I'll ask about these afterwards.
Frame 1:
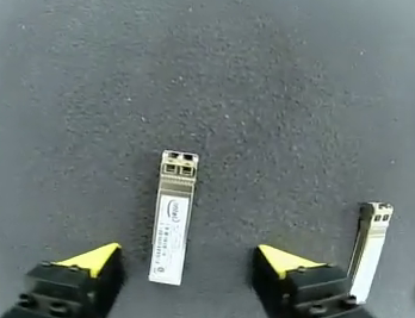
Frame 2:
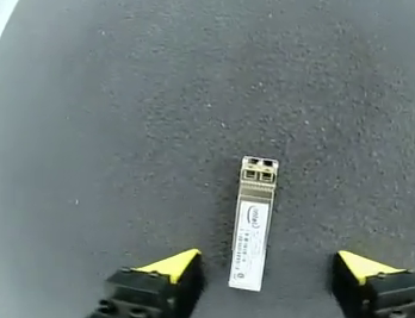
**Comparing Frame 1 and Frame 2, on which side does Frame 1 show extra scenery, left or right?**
right

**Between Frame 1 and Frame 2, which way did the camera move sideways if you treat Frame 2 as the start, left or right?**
right

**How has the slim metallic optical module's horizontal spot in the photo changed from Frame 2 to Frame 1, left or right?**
left

